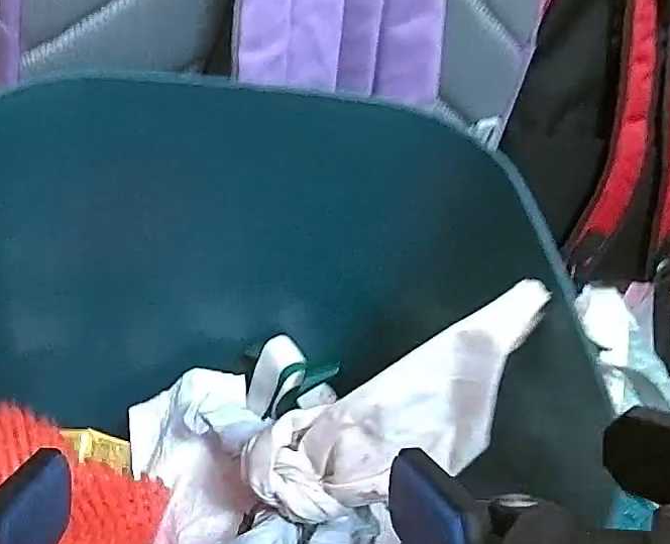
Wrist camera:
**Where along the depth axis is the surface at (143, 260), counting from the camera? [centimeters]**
36.2

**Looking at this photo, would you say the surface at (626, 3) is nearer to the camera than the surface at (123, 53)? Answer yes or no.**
No.

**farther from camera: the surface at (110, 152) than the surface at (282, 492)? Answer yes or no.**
Yes.

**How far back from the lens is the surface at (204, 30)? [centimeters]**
34.5

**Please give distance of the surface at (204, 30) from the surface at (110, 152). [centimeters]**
7.7

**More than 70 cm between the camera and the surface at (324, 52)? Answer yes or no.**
No.

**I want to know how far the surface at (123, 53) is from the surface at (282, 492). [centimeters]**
21.6

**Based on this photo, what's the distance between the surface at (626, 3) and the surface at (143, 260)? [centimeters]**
43.7

